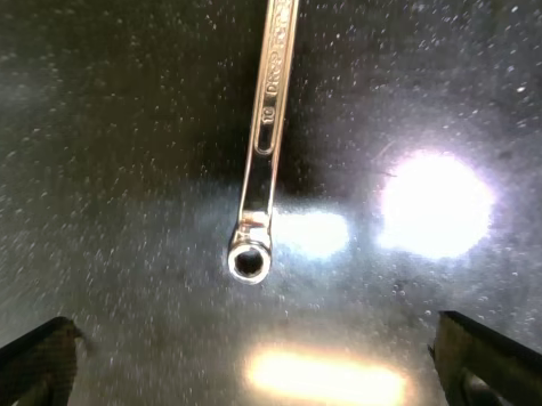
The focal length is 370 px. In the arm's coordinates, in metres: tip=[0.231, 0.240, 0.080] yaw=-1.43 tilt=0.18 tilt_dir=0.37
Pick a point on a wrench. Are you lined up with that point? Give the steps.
Wrench: at (269, 121)
Spot straight below the gripper: (261, 249)
Offset right in the image ≈ 0.002 m
Offset up in the image ≈ 0.050 m
Image right, in the arm's axes = (cos(yaw), sin(yaw)) = (cos(-1.43), sin(-1.43)) = (0.140, -0.990)
Image up, in the arm's axes = (-sin(yaw), cos(yaw)) = (0.990, 0.140)
Move = offset right × image right + offset up × image up = 0.002 × (0.140, -0.990) + 0.050 × (0.990, 0.140) = (0.050, 0.005) m
New position = tip + move = (0.231, 0.240) + (0.050, 0.005) = (0.281, 0.245) m
Distance to move = √(0.050² + 0.005²) = 0.050 m
Lined up (within 0.02 m)? 0.050 ≥ 0.02, so no
